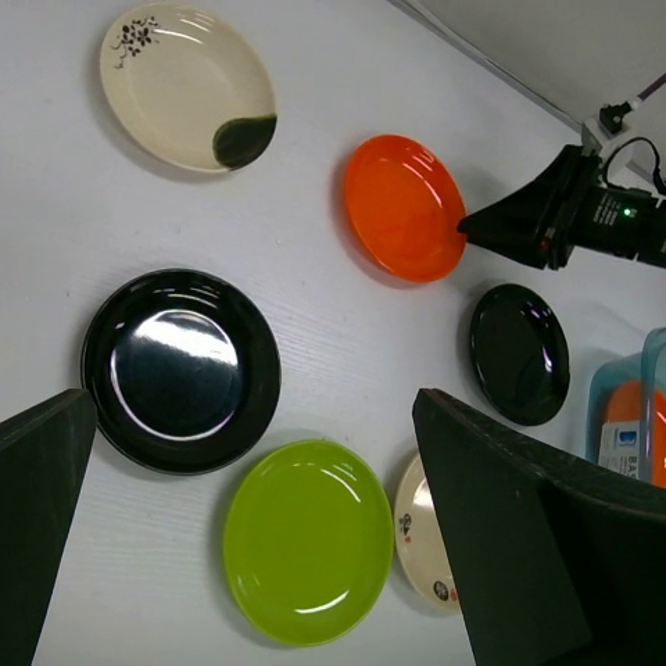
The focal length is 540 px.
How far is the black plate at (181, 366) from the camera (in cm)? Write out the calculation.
Physical size ≈ 14.8 cm
Edge pixels: (145, 275), (218, 467)
Size in pixels = √((218 - 145)² + (467 - 275)²) = 205 px
Distance from the camera = focal length × physical size / size in pixels = 540 × 14.8 / 205 = 39.0 cm
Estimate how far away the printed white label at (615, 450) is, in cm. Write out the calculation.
Physical size ≈ 3.9 cm
Edge pixels: (600, 450), (638, 450)
Size in pixels = 638 - 600 = 38 px
Distance from the camera = focal length × physical size / size in pixels = 540 × 3.9 / 38 = 55.4 cm
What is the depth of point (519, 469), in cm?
8.9
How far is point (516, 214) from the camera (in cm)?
50.2
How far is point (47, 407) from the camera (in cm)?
12.7
